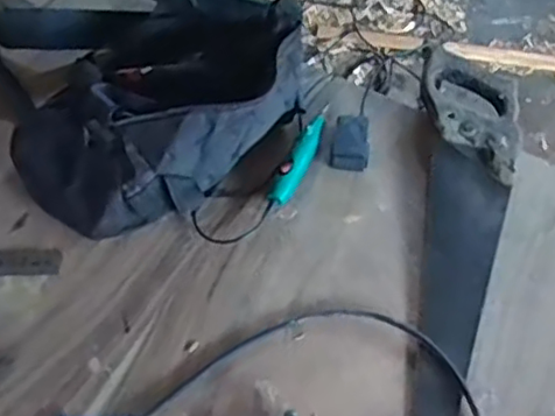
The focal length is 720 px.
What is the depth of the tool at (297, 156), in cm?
85.8
